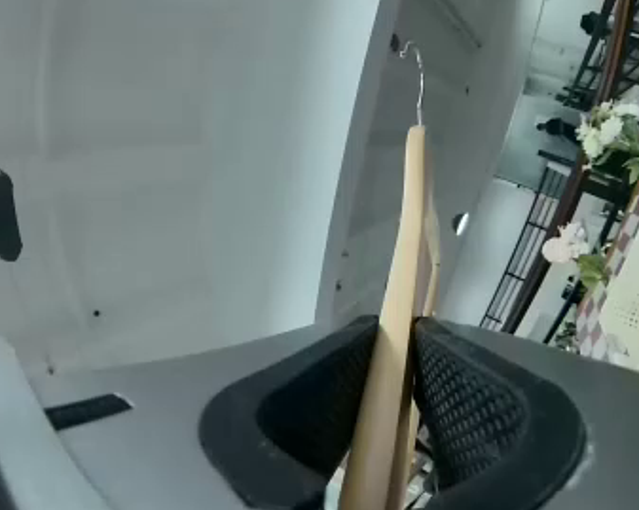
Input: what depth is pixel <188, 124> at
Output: 2207 millimeters
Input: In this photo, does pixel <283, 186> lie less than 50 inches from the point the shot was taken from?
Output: no
